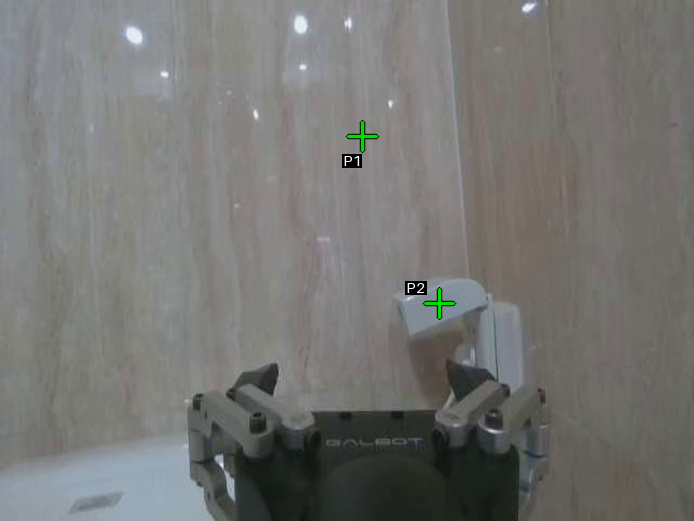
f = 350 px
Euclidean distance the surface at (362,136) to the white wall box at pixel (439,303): 28.1 centimetres.
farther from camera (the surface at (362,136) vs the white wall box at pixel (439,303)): The surface at (362,136).
